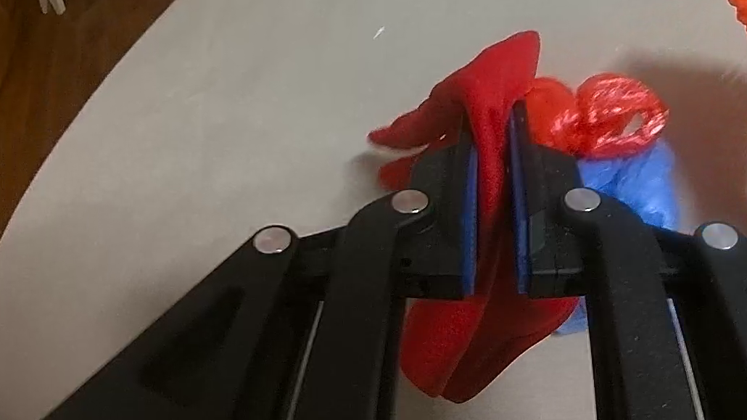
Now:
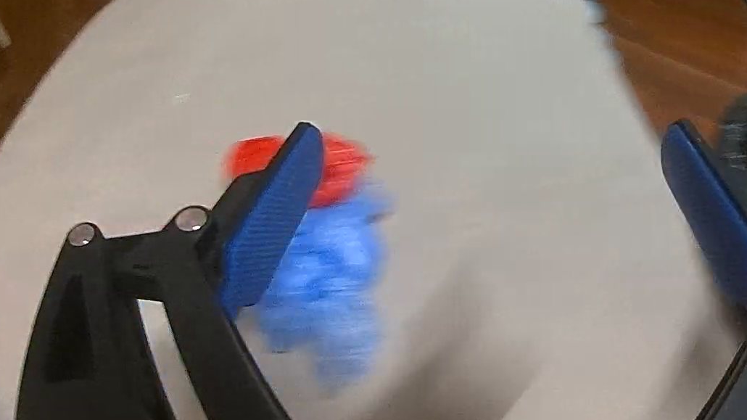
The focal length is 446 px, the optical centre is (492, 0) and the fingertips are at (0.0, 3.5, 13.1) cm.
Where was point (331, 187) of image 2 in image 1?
[627, 138]
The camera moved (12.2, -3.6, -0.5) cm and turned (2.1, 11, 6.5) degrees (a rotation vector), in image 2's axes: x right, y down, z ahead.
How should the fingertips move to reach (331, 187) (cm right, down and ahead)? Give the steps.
Same point in image 1: (627, 138)
Lens distortion: too large to triangulate
Estimated depth ≈ 20.9 cm
Right of the camera ≈ -8.5 cm
Down from the camera ≈ 9.9 cm
Offset = (right, down, depth) - fingertips = (-8.5, 9.9, 20.9) - (0.0, 3.5, 13.1) = (-8.5, 6.4, 7.8) cm
Is that point where the fingertips would close? no
